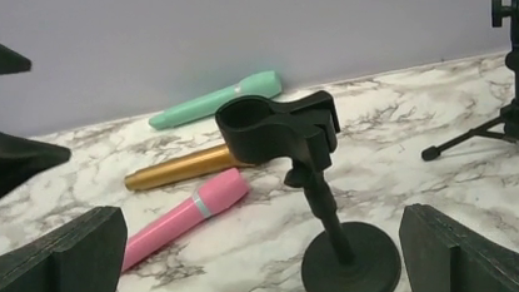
forward fingertip travel left to the round-based stand seen at (369, 278): 15 centimetres
the round-based stand seen at (369, 278) horizontal side vs hand: right
